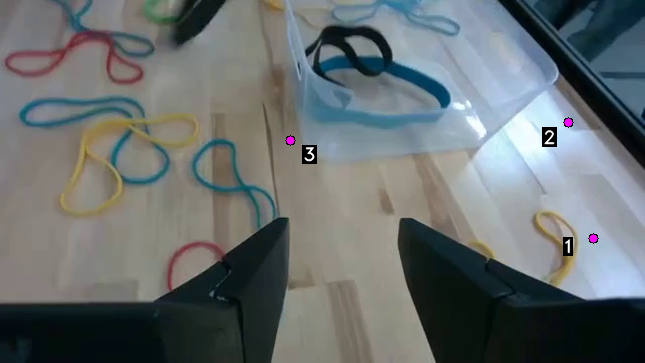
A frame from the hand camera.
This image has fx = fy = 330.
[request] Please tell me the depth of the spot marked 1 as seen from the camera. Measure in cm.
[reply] ~26.3cm
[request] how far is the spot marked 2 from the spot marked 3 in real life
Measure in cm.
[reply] ~29.8cm
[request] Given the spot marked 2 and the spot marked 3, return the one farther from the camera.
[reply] the spot marked 2
